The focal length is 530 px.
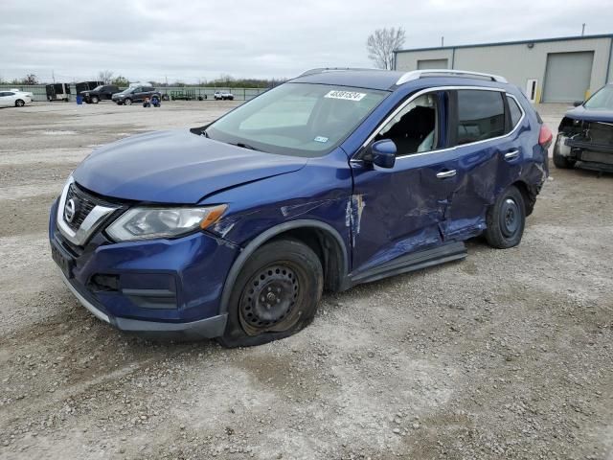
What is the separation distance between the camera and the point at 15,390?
293 cm

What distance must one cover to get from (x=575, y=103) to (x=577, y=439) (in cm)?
1010

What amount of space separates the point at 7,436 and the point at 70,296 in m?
1.64

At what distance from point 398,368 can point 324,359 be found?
471 millimetres

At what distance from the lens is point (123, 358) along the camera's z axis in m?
3.26

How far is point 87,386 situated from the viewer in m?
2.98

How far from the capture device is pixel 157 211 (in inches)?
115

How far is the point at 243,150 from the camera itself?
369 cm

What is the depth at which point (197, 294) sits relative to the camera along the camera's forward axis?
297 cm

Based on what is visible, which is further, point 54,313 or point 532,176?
point 532,176

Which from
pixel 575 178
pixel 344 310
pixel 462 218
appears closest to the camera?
pixel 344 310

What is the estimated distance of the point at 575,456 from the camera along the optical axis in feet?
8.52

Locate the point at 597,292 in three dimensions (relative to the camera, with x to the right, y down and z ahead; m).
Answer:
(2.51, 0.54, 4.55)

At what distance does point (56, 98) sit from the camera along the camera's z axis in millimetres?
49625

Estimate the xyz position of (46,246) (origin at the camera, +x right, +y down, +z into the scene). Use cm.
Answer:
(-262, 17, 531)

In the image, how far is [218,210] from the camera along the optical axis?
2963 millimetres

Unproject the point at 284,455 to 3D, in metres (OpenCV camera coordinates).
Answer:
(-0.10, 1.08, 2.53)

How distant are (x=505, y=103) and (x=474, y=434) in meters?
3.64

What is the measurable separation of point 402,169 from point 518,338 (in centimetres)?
148

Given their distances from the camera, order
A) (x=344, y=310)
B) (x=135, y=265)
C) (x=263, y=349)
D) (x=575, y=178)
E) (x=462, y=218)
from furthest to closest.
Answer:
(x=575, y=178) → (x=462, y=218) → (x=344, y=310) → (x=263, y=349) → (x=135, y=265)

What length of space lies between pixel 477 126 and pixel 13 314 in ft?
13.5

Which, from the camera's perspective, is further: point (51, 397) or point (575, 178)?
point (575, 178)

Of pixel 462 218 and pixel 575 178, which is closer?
pixel 462 218
